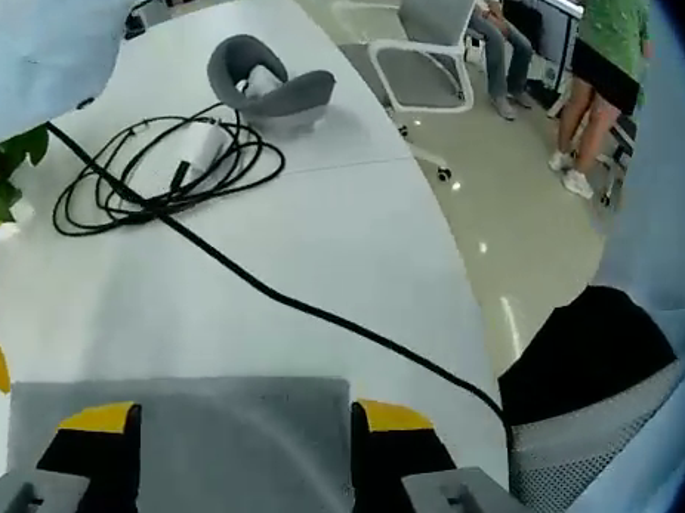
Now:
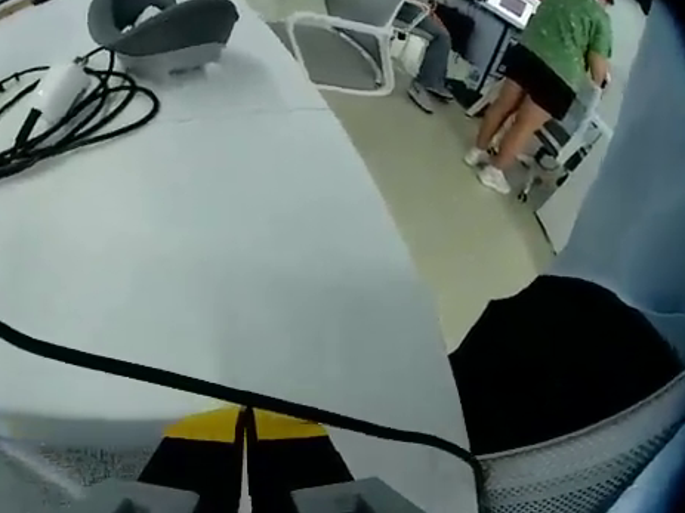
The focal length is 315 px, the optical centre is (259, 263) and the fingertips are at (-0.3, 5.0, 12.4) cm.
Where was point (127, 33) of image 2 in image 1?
[248, 94]
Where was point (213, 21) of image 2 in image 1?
[320, 89]
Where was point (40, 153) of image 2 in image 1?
[195, 197]
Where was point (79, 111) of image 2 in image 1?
[220, 163]
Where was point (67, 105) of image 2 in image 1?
[210, 158]
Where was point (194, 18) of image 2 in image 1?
[307, 89]
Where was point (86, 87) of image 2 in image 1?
[223, 143]
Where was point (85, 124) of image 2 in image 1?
[228, 176]
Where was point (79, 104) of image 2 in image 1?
[220, 157]
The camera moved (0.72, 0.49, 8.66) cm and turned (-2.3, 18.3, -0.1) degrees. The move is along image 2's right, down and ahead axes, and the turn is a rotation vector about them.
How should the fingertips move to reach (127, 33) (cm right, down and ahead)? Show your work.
In image 1: (248, 94)
Lens distortion: too large to triangulate
Estimated depth ≈ 18.6 cm
Right of the camera ≈ -10.6 cm
Down from the camera ≈ -18.6 cm
From the fingertips = (right, down, depth) - fingertips = (-10.6, -18.6, 18.6) - (-0.3, 5.0, 12.4) = (-10.3, -23.6, 6.2) cm
Between the fingers? no
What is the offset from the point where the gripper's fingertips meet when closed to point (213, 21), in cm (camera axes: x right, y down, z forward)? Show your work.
In image 1: (320, 89)
Lens distortion: too large to triangulate
Estimated depth ≈ 19.8 cm
Right of the camera ≈ -3.7 cm
Down from the camera ≈ -19.8 cm
From the fingertips = (right, down, depth) - fingertips = (-3.7, -19.8, 19.8) - (-0.3, 5.0, 12.4) = (-3.4, -24.8, 7.4) cm
Between the fingers? no
